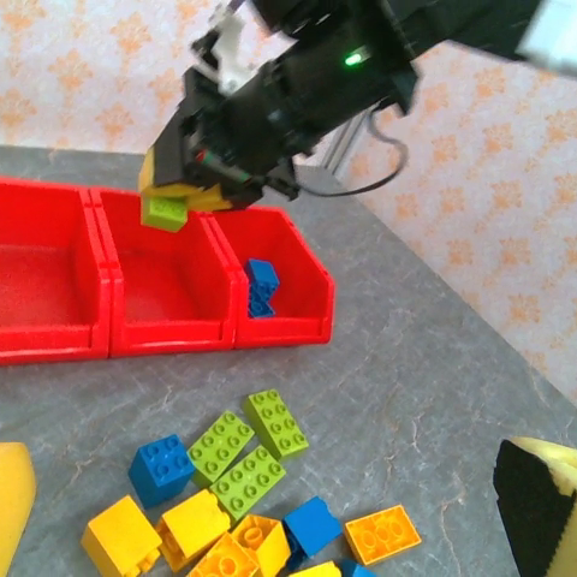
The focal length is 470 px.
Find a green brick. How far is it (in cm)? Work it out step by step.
Position in the image: (216, 450)
Opposite edges: (201, 436), (231, 463)
Size in the image = √((231 − 201)² + (463 − 436)²) = 40 px
Physical size ≈ 3.2 cm
Distance from the camera = focal length × physical size / size in the image = 470 × 3.2 / 40 = 37.6 cm
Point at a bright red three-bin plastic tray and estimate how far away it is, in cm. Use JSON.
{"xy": [53, 273], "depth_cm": 47.9}
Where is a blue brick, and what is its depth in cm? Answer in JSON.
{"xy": [160, 471], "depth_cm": 33.0}
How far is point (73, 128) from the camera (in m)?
0.679
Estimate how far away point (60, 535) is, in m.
0.312
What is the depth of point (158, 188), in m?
0.345
